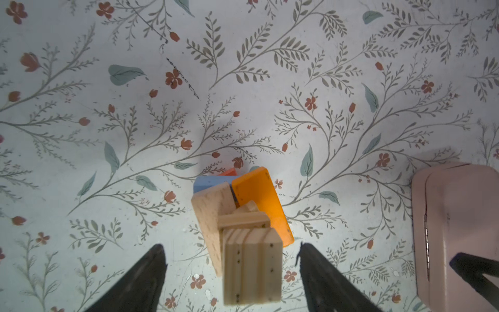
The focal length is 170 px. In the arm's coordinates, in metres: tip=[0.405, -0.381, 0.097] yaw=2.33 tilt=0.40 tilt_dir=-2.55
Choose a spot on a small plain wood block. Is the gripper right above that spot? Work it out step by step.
Small plain wood block: at (252, 246)
Going straight down, the gripper lands at: (233, 255)
Offset right in the picture ~ 0.007 m
Offset up in the picture ~ 0.011 m
Picture right, in the arm's axes = (cos(yaw), sin(yaw)) = (cos(2.33), sin(2.33)) = (-0.688, 0.725)
Picture up, in the arm's axes = (-sin(yaw), cos(yaw)) = (-0.725, -0.688)
Move = offset right * picture right + offset up * picture up = 0.007 * (-0.688, 0.725) + 0.011 * (-0.725, -0.688) = (-0.013, -0.002) m
Target = tip + move = (0.405, -0.381) + (-0.013, -0.002) = (0.392, -0.383) m
Distance to move = sqrt((-0.013)**2 + (-0.002)**2) = 0.013 m
Lined up (within 0.02 m)? 0.013 < 0.02, so yes
